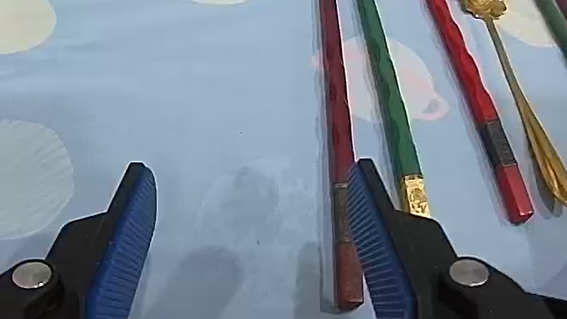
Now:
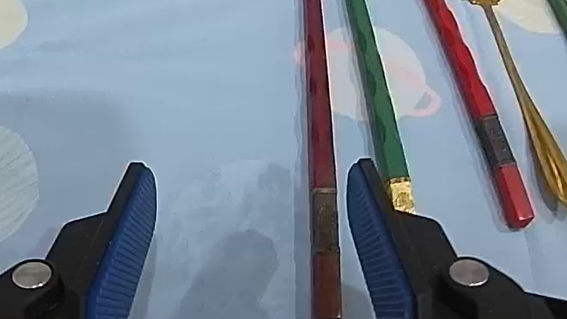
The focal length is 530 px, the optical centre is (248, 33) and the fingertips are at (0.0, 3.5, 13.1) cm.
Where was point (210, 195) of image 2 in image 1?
[238, 188]
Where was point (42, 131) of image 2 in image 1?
[75, 128]
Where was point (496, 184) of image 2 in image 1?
[499, 182]
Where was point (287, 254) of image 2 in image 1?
[311, 244]
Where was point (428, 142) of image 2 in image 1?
[437, 143]
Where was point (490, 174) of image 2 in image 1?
[494, 174]
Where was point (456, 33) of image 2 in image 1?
[461, 44]
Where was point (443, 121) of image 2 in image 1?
[450, 125]
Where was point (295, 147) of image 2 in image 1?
[316, 146]
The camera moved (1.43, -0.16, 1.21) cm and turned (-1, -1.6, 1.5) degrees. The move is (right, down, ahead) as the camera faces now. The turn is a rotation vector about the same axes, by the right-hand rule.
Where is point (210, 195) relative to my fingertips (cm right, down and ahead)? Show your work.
In image 1: (238, 188)
Lens distortion: small
Without the rotation = (238, 188) rotated by (1, 1.6, -1.5) degrees = (257, 178)
Shift in x = 257 − 210 = 47 px
Pixels from centre = 257 − 248 = 9 px
Depth = (focal length × move right − pixels from centre × move ahead) ÷ shift = (530 × 1.43 − 9 × 1.21) ÷ 47 = (757.9 − 10.89) ÷ 47 = 747.01 ÷ 47 = 15.9 cm
Right of the camera ≈ -1.2 cm
Down from the camera ≈ 5.0 cm
Offset = (right, down, depth) − fingertips = (-1.2, 5.0, 15.9) − (0.0, 3.5, 13.1) = (-1.2, 1.5, 2.8) cm
Between the fingers? no
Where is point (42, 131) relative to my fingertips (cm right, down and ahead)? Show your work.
In image 1: (75, 128)
Lens distortion: too large to triangulate
Depth ≈ 16.4 cm
Right of the camera ≈ -6.8 cm
Down from the camera ≈ 3.3 cm
Offset = (right, down, depth) − fingertips = (-6.8, 3.3, 16.4) − (0.0, 3.5, 13.1) = (-6.8, -0.2, 3.3) cm
Between the fingers? no
